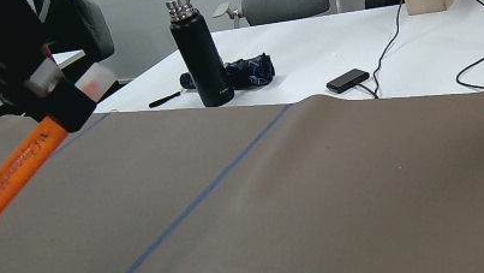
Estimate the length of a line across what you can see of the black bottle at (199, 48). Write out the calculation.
Actual span ~ 6.8 cm
Edges: (182, 57), (213, 43)
Span in the image = sqrt((213 - 182)**2 + (57 - 43)**2) = 34 px
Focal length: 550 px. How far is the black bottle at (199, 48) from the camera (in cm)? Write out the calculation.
Depth = focal length * actual span / span in the image = 550 * 6.8 / 34 = 110.0 cm
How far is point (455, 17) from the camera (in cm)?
119.5
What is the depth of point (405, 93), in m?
0.963
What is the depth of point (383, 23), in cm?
129.6
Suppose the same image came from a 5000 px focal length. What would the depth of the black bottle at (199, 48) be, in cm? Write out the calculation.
Depth = focal length * actual span / span in the image = 5000 * 6.8 / 34 = 1000.0 cm
